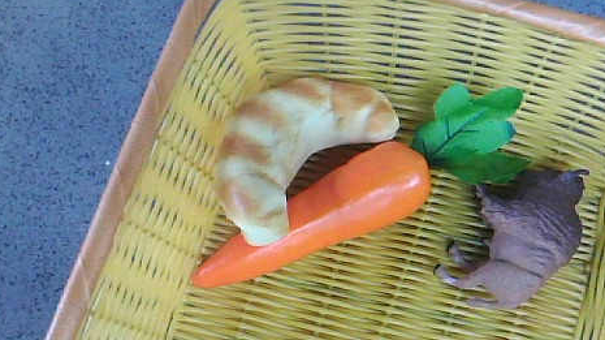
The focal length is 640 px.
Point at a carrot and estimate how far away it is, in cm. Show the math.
Pixel: (381, 185)
Opposite edges: (191, 280), (426, 163)
Size in pixels = √((426 − 191)² + (280 − 163)²) = 263 px
True size ≈ 14.3 cm
Distance from the camera = focal length × true size ÷ size in pixels = 640 × 14.3 ÷ 263 = 34.8 cm
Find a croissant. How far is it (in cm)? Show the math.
Pixel: (306, 116)
Opposite edges: (222, 206), (356, 84)
Size in pixels = √((356 − 222)² + (206 − 84)²) = 181 px
True size ≈ 10.1 cm
Distance from the camera = focal length × true size ÷ size in pixels = 640 × 10.1 ÷ 181 = 35.7 cm
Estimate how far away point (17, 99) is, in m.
0.398
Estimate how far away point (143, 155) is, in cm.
31.6
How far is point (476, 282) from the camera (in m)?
0.347
